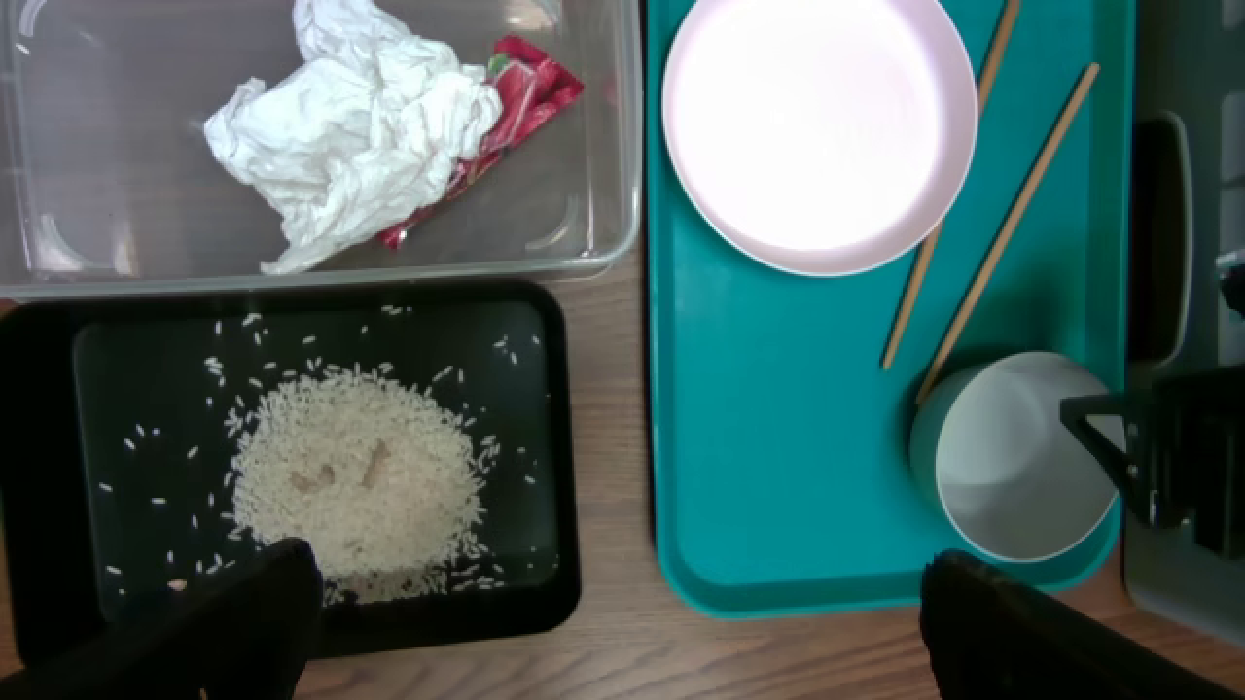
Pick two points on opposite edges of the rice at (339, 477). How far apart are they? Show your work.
True size: about 13.3 cm
Opposite edges: (251, 431), (466, 544)
Apparent size = sqrt((466 - 251)^2 + (544 - 431)^2) = 243 px
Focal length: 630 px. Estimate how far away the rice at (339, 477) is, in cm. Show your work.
Depth = focal length * true size / apparent size = 630 * 13.3 / 243 = 34.5 cm
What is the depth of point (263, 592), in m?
0.080
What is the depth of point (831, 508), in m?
0.390
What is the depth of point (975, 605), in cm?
8.2
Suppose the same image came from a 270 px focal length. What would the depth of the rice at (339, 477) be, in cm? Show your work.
Depth = focal length * true size / apparent size = 270 * 13.3 / 243 = 14.8 cm
